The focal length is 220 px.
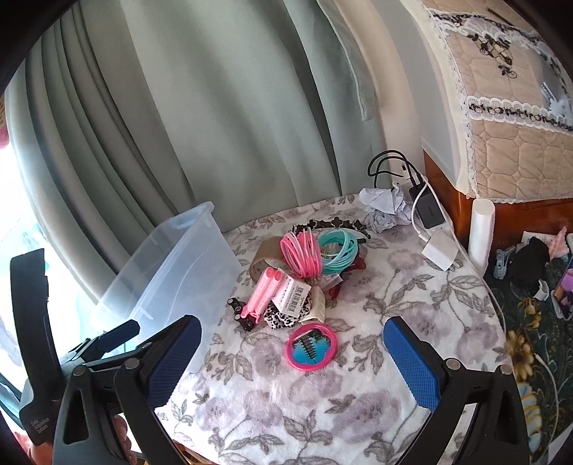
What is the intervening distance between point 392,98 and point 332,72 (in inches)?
5.86

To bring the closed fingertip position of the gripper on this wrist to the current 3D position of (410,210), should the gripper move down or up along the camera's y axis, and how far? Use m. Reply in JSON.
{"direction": "up", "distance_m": 0.106}

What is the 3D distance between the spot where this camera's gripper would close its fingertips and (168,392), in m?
0.08

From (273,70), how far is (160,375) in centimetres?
45.2

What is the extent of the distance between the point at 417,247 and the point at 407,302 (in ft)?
0.36

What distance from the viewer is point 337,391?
0.22 m

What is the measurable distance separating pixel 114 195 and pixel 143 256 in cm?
18.9

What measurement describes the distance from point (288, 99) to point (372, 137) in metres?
0.20

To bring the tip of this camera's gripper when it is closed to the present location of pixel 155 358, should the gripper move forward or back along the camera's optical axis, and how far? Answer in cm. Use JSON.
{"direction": "back", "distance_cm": 6.2}

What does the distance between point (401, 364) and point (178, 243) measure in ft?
1.06

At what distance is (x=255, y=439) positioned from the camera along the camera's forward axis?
0.20 metres

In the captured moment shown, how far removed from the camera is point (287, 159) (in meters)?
0.45

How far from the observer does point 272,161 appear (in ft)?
1.61

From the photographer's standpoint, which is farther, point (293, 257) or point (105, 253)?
point (105, 253)

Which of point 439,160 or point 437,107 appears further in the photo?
point 439,160

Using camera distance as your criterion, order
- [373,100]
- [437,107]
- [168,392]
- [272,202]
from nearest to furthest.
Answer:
1. [168,392]
2. [437,107]
3. [373,100]
4. [272,202]

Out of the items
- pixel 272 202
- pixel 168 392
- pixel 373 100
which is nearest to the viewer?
pixel 168 392

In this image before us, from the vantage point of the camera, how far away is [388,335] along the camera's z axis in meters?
0.10

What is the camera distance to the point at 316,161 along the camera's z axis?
449 mm

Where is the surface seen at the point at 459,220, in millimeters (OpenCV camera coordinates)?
(276, -51, 281)

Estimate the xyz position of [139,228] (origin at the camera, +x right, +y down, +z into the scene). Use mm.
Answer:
(-406, -65, 492)

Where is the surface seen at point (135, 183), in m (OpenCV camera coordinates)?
(-0.428, -0.191, 0.481)

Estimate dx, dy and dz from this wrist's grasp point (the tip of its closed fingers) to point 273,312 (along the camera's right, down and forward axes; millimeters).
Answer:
(-26, 52, 184)

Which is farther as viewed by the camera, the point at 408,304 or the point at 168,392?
the point at 408,304

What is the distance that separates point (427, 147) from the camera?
33.2 centimetres

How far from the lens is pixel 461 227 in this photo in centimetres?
28.2

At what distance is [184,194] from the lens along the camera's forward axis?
21.91 inches
